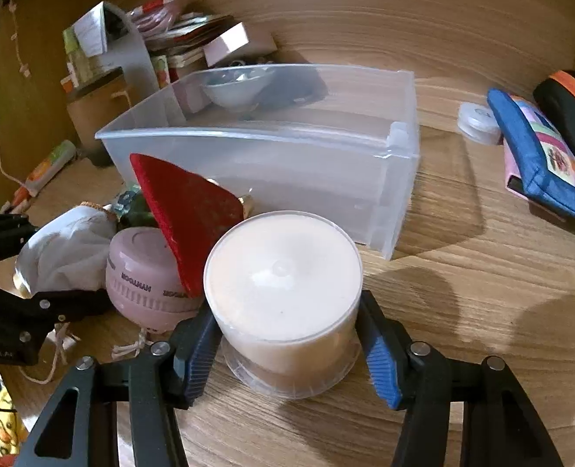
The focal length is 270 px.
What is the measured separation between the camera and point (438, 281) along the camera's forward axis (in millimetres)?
147

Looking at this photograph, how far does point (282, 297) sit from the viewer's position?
0.079 meters

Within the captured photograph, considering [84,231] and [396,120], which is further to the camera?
[396,120]

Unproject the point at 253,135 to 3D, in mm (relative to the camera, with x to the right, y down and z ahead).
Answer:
(-18, -50, 132)

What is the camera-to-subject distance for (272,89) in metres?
0.271

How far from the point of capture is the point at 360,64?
0.979ft

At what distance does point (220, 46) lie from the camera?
27.7 cm

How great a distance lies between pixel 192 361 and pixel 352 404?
3.32 inches

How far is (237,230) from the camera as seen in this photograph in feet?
0.317

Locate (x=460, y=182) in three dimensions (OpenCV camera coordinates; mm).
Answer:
(158, -46, 207)

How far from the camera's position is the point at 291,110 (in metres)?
0.288

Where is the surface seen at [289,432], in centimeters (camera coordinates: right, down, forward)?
(0.1, 9.3, 10.2)

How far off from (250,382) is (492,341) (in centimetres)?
13.6

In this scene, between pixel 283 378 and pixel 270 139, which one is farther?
pixel 270 139

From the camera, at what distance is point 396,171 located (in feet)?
0.377

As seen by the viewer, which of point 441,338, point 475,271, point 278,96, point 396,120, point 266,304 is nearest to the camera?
point 266,304

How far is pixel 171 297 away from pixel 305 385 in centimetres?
7.0

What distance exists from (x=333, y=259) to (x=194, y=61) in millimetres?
341

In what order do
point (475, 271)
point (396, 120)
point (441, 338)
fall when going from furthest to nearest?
point (396, 120), point (475, 271), point (441, 338)

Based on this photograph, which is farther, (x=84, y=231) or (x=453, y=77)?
(x=453, y=77)

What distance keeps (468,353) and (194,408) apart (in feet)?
0.491

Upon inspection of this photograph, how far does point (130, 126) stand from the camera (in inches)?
8.56

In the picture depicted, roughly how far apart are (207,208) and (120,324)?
0.106m
